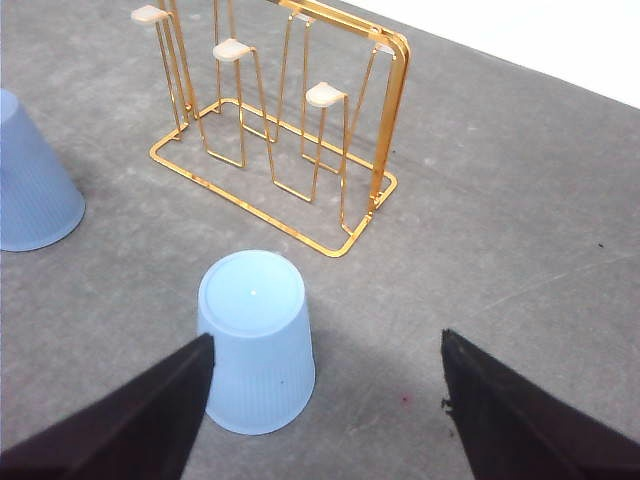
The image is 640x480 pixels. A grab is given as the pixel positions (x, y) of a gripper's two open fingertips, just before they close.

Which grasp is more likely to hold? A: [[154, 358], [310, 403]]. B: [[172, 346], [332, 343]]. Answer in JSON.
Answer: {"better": "B", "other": "slips"}

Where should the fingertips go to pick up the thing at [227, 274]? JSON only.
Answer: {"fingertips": [[181, 337], [323, 326]]}

